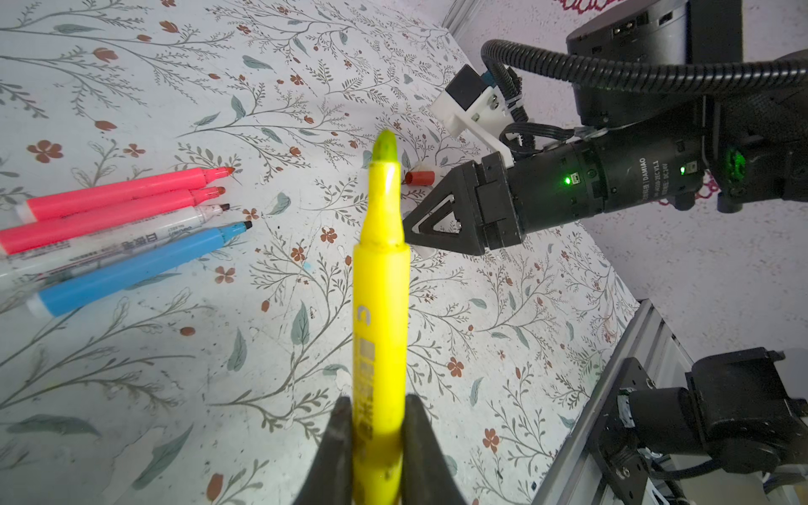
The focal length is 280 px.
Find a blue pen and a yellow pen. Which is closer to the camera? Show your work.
Blue pen: at (88, 288), depth ≈ 16.0 cm
Yellow pen: at (380, 251), depth ≈ 6.6 cm
Compare the depths: 6.6 < 16.0
Closer: yellow pen
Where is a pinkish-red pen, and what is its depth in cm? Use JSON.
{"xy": [54, 205], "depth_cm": 16.8}
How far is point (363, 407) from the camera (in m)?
0.07
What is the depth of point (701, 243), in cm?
49.1
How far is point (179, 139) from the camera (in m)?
0.24
